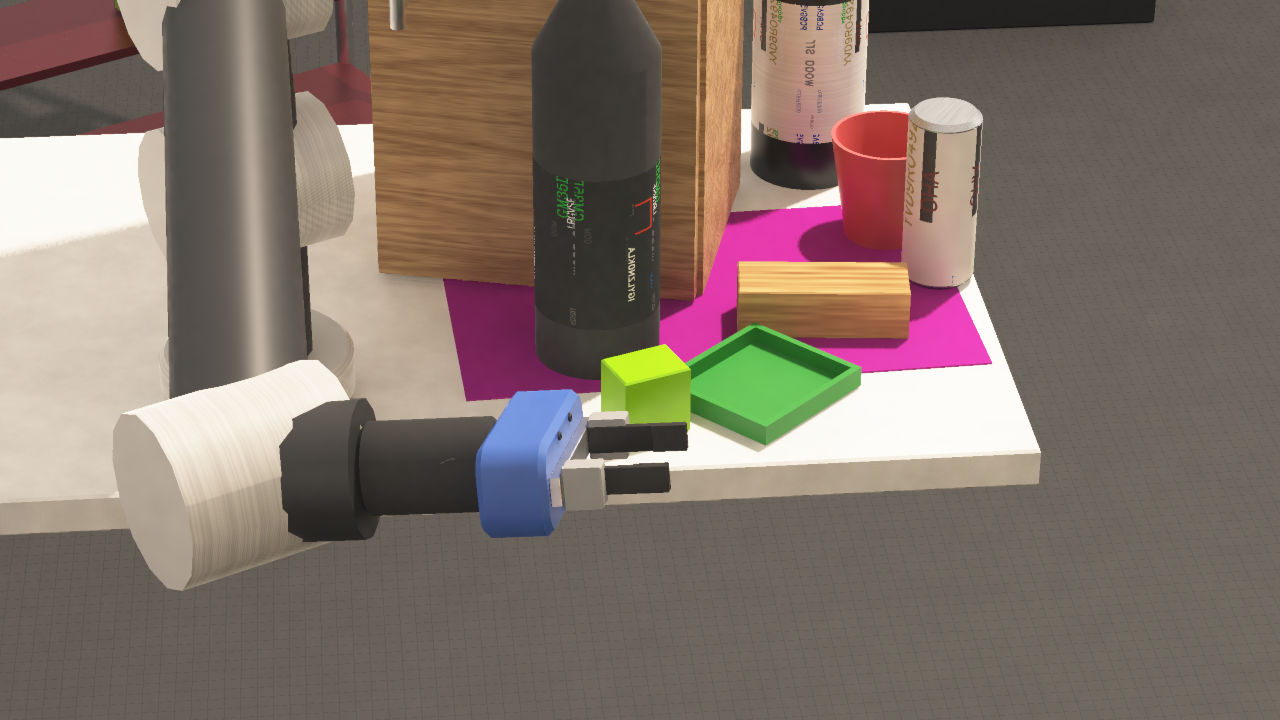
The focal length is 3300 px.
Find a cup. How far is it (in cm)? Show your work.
Location: (872, 176)
Edge pixels: (863, 246), (870, 111)
Size in the image = sqrt((870 - 863)^2 + (246 - 111)^2) = 135 px
Real size: about 10.4 cm
Distance from the camera = focal length * real size / size in the image = 3300 * 10.4 / 135 = 254.2 cm
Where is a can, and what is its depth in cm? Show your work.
Location: (941, 192)
Edge pixels: (937, 289), (946, 98)
Size in the image = sqrt((946 - 937)^2 + (289 - 98)^2) = 191 px
Real size: about 14.0 cm
Distance from the camera = focal length * real size / size in the image = 3300 * 14.0 / 191 = 241.9 cm
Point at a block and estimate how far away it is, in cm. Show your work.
Location: (825, 298)
Edge pixels: (737, 299), (910, 300)
Size in the image = sqrt((910 - 737)^2 + (300 - 299)^2) = 173 px
Real size: about 12.2 cm
Distance from the camera = focal length * real size / size in the image = 3300 * 12.2 / 173 = 232.7 cm
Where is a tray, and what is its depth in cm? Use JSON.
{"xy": [766, 382], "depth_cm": 229.0}
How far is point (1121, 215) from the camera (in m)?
3.862
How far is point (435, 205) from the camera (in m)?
2.388
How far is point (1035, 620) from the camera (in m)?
3.147
